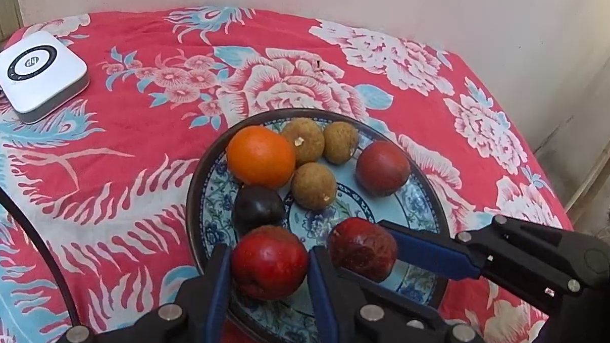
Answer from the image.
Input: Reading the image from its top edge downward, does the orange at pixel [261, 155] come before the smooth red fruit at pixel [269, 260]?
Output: yes
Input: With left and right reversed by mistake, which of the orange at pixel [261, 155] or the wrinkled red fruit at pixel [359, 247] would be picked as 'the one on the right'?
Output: the orange
